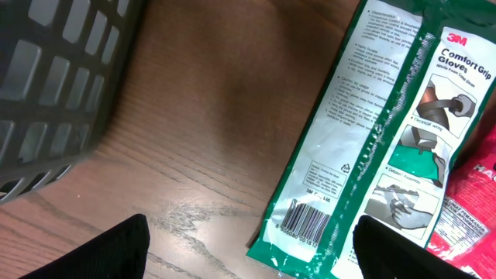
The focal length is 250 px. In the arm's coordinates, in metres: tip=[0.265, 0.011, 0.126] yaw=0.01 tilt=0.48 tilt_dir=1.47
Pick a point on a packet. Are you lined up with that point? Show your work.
Packet: pixel (404, 97)
Where the gripper would land: (240, 179)
Error right in the picture ≈ 0.140 m
Error up in the picture ≈ 0.075 m
Picture right, in the arm's axes = (cos(yaw), sin(yaw)) = (cos(0.01), sin(0.01)) = (1.000, 0.010)
Picture up, in the arm's axes = (-sin(yaw), cos(yaw)) = (-0.010, 1.000)
Move = error right · picture right + error up · picture up = 0.140 · (1.000, 0.010) + 0.075 · (-0.010, 1.000) = (0.139, 0.076) m
Target = tip + move = (0.265, 0.011) + (0.139, 0.076) = (0.404, 0.087) m
Length of the move = √(0.139² + 0.076²) = 0.158 m
Lined up (within 0.02 m)? 0.158 ≥ 0.02, so no
